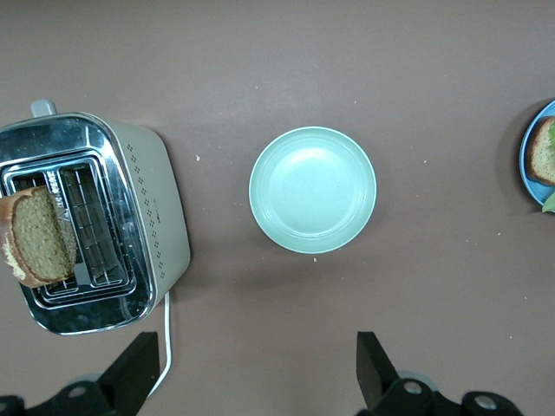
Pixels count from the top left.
> If the image were cropped to keep only x < width / 2, would the toaster be cut out?
a: yes
b: no
b: no
> Which half of the photo should I crop off to keep the toaster, left or right?
a: right
b: left
a: right
